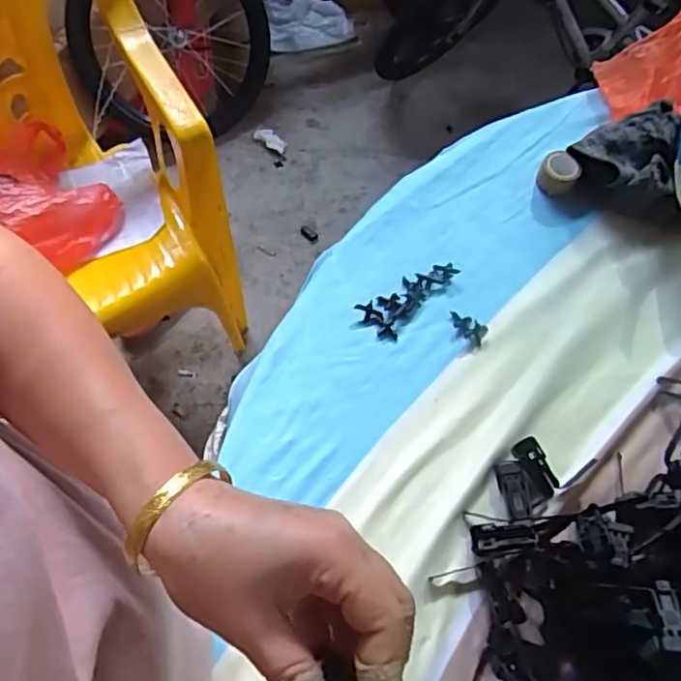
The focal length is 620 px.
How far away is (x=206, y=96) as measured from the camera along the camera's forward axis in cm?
175.6

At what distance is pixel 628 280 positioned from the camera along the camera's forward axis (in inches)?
22.83

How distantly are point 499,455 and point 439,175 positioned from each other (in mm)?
292

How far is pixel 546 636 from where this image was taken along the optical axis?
452 millimetres

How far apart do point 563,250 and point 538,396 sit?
0.159m

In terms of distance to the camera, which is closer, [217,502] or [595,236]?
[217,502]

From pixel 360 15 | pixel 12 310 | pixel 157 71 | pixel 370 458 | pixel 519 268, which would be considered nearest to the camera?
pixel 12 310

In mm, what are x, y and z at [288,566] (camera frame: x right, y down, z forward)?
(-19, 84, 232)

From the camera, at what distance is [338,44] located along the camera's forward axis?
198.4 cm

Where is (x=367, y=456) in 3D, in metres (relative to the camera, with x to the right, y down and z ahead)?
(0.022, 0.094, 0.506)

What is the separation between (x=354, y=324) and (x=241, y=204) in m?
1.180

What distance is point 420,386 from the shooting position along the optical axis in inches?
20.96

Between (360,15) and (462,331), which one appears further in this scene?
(360,15)

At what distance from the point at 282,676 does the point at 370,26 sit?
6.927 ft

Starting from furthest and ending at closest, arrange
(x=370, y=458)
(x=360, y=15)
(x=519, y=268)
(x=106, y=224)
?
(x=360, y=15) → (x=106, y=224) → (x=519, y=268) → (x=370, y=458)

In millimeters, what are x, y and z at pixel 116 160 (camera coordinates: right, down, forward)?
(-424, -342, 1177)

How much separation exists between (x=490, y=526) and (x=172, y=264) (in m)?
0.791

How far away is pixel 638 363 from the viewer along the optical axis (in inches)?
21.45

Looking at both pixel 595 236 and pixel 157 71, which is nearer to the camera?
pixel 595 236

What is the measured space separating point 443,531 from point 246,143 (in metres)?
1.486

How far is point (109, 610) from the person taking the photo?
10.72 inches

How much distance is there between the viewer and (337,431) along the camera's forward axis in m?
0.515

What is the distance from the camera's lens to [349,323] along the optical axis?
55.5cm
